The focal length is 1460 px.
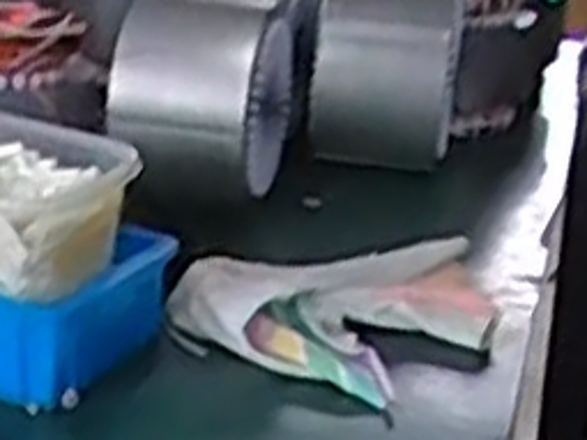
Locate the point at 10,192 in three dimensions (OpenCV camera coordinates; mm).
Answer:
(-154, -15, 785)

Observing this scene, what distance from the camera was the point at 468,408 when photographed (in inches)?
31.98

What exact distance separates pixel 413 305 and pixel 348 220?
187 millimetres

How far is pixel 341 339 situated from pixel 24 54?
0.309 metres

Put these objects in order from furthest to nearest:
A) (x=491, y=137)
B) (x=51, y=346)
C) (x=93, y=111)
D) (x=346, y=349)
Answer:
1. (x=491, y=137)
2. (x=93, y=111)
3. (x=346, y=349)
4. (x=51, y=346)

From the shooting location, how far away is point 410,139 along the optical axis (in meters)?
1.150

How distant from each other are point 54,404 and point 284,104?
13.96 inches

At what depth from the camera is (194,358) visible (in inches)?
32.20

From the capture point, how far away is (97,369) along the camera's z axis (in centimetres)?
76.8

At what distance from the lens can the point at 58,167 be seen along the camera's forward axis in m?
0.841

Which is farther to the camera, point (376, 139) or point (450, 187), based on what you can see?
point (376, 139)

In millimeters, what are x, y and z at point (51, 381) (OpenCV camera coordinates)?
(-127, 85, 758)

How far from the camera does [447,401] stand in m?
0.817

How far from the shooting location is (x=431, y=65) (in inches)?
42.99

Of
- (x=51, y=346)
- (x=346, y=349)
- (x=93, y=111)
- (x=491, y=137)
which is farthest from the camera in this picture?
(x=491, y=137)

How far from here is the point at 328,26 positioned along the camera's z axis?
1107mm

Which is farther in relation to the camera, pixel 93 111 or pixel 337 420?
pixel 93 111

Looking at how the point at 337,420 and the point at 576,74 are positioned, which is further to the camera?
the point at 576,74

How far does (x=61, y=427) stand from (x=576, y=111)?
22.89 inches

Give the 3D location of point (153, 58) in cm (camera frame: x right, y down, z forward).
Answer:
(-10.0, -11.5, 104.2)

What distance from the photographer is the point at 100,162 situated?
82.4cm

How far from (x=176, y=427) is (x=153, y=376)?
38mm

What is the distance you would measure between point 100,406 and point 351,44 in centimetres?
43.2
